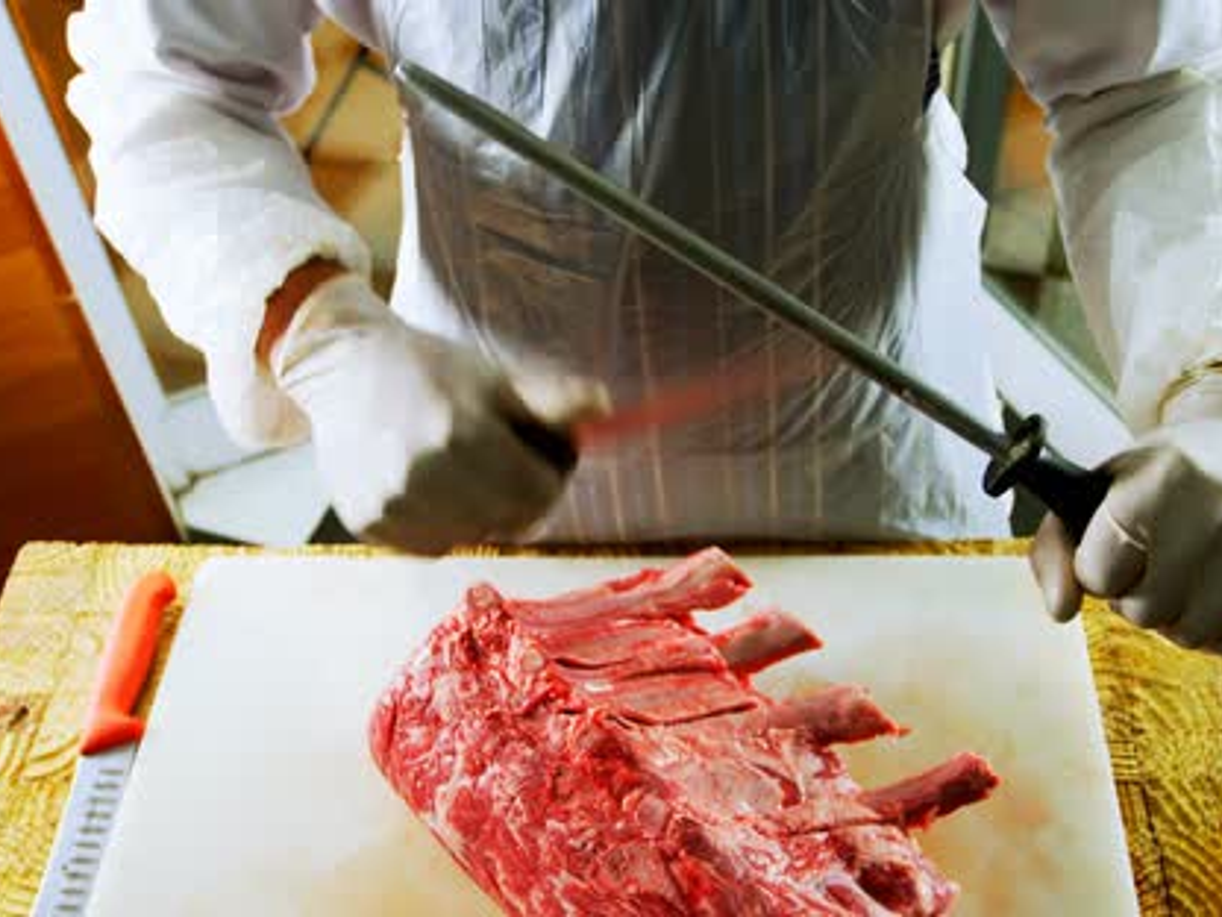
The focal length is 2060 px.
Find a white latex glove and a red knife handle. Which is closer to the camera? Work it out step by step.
White latex glove: pixel (421, 424), depth: about 88.0 cm
Red knife handle: pixel (127, 665), depth: about 100.4 cm
Comparison: 88.0 < 100.4
Closer: white latex glove
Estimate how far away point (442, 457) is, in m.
0.87
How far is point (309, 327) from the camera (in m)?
0.94
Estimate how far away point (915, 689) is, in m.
0.99
